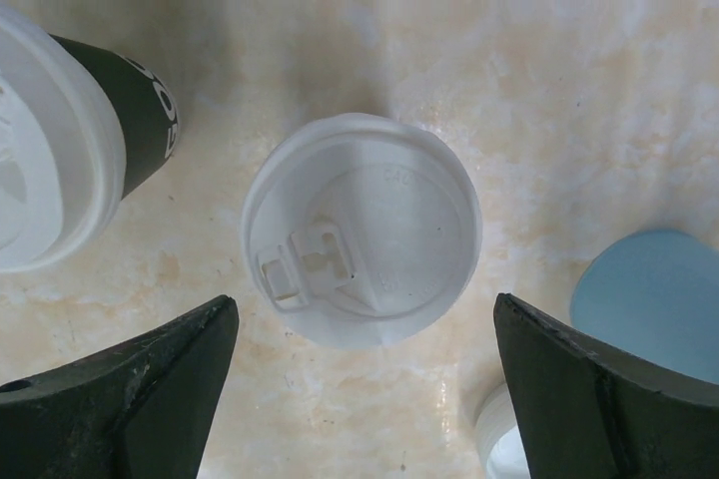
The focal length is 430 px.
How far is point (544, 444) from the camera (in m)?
0.106
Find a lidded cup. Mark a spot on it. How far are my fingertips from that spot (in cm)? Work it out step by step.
Where the fingertips would meet: pixel (365, 302), depth ≈ 14.9 cm
Lidded cup: pixel (360, 243), depth ≈ 15.0 cm
Forward = object depth - fingertip depth = 15.0 - 14.9 = 0.1 cm
Right of the fingertips ≈ -0.2 cm
Down from the fingertips ≈ -2.0 cm
Distance = √(forward² + right² + down²) = √(0.1² + (-0.2)² + (-2.0)²) = 2.0 cm
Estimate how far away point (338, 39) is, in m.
0.233
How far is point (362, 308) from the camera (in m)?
0.161
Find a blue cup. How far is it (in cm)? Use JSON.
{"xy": [692, 309], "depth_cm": 22.4}
